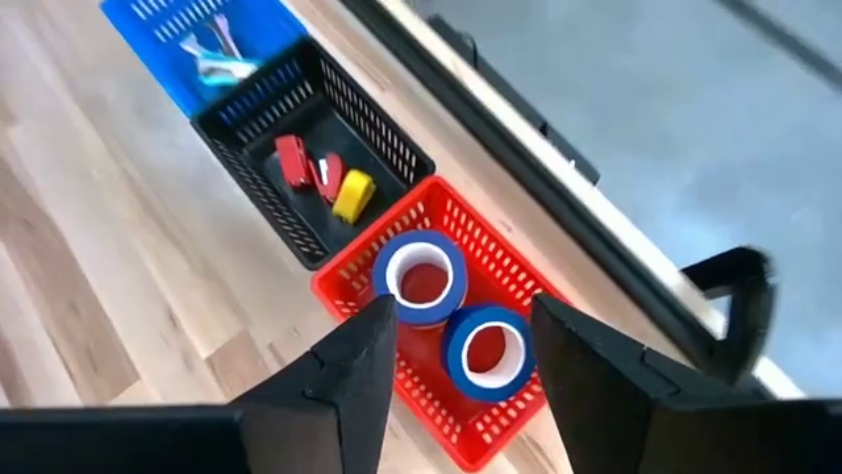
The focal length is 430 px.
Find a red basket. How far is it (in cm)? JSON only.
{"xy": [471, 427], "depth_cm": 28.6}
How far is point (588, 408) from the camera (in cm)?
7.6
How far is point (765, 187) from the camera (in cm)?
121.1
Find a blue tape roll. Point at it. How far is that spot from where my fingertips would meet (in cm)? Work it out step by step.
Where the fingertips would meet: pixel (467, 309), depth: about 10.9 cm
Blue tape roll: pixel (419, 248), depth: about 28.7 cm
Ahead = object depth - fingertip depth = 28.7 - 10.9 = 17.8 cm
Right of the fingertips: about -1.6 cm
Down from the fingertips: about -1.1 cm
Distance = sqrt(ahead^2 + right^2 + down^2) = sqrt(17.8^2 + (-1.6)^2 + (-1.1)^2) = 17.9 cm
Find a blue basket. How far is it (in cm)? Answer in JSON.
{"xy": [153, 21], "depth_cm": 38.2}
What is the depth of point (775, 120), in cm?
127.6
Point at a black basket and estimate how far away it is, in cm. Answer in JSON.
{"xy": [299, 98], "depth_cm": 36.4}
